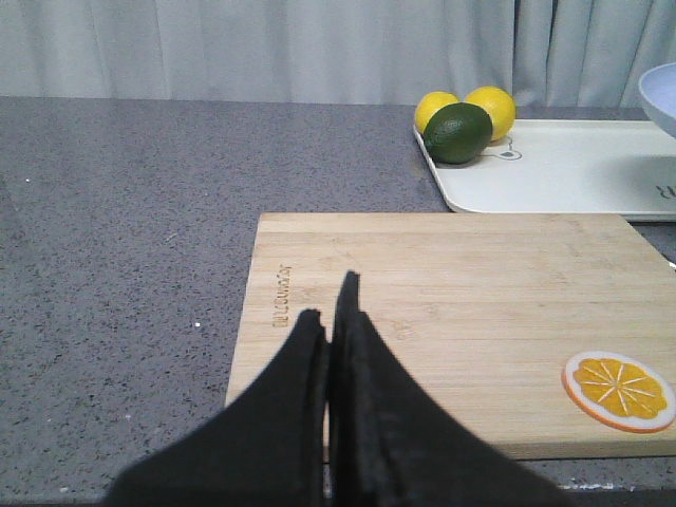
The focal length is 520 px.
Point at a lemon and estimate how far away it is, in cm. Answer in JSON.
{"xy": [493, 99], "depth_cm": 62.8}
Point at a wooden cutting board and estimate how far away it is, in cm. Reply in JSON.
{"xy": [482, 301], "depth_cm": 36.0}
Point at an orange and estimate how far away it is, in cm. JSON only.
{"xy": [623, 393], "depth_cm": 29.0}
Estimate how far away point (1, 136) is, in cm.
64.9
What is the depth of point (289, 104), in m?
0.798
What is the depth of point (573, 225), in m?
0.456
